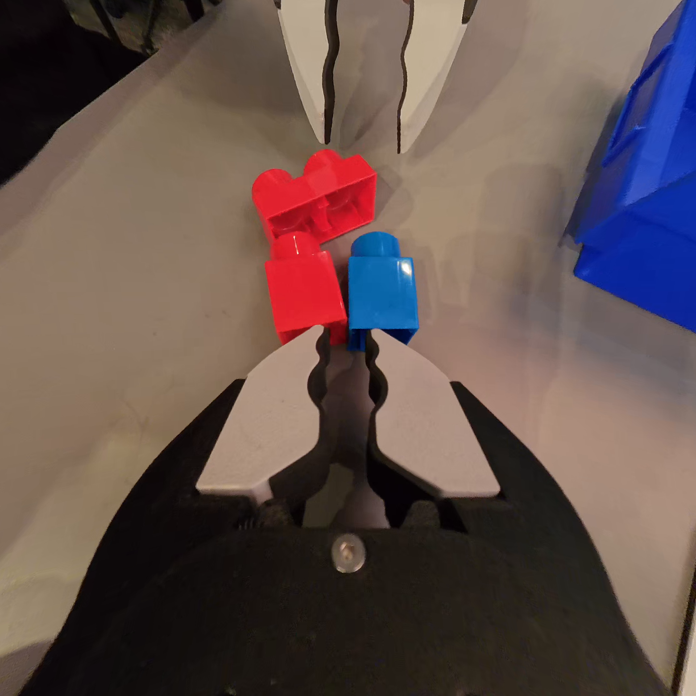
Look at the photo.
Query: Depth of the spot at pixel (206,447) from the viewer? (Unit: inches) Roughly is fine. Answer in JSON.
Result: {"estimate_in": 3}
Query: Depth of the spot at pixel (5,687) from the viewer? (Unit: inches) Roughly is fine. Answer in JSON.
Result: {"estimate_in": 4}
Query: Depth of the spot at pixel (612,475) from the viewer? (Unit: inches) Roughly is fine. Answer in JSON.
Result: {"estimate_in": 6}
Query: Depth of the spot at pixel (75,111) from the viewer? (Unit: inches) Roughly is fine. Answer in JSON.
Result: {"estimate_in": 8}
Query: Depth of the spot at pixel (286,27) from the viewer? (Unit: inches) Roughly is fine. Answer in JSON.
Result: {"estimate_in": 5}
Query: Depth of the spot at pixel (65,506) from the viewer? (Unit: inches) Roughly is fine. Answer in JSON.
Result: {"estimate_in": 5}
